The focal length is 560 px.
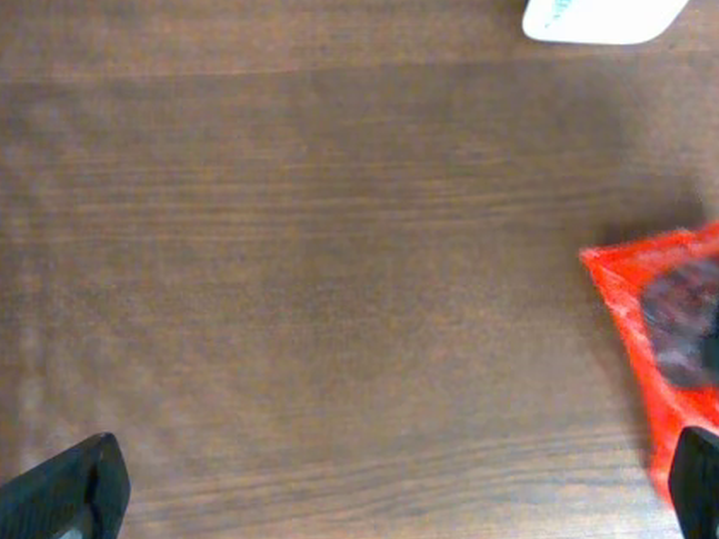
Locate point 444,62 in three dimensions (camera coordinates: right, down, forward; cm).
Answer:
(5.5, -13.3, 35.0)

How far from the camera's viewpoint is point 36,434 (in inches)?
13.44

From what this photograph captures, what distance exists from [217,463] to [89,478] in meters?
0.27

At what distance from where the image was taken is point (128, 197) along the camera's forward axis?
35.1 cm

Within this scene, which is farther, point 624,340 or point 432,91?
point 432,91

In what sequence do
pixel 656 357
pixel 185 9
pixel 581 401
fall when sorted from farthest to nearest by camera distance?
pixel 185 9 → pixel 581 401 → pixel 656 357

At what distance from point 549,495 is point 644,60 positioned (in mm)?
284

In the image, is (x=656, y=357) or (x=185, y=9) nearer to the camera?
(x=656, y=357)

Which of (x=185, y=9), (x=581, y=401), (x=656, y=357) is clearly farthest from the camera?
(x=185, y=9)

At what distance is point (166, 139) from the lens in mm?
353

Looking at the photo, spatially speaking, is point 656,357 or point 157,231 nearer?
point 656,357

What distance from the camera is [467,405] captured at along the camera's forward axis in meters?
0.33

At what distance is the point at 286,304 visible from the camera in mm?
342

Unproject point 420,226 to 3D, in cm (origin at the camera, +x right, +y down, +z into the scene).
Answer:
(3.9, -2.7, 34.3)

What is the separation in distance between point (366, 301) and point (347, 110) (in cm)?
12.1

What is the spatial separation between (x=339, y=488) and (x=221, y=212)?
18.2 cm

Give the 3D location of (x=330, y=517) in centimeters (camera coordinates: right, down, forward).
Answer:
(-1.7, 14.8, 33.2)

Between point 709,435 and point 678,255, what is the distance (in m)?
0.26

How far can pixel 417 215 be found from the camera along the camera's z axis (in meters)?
0.34

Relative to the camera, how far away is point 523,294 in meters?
0.34

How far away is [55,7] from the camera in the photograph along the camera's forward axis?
36.2 cm

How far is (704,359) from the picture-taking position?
0.29m

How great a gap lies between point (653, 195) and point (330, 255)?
0.684 ft
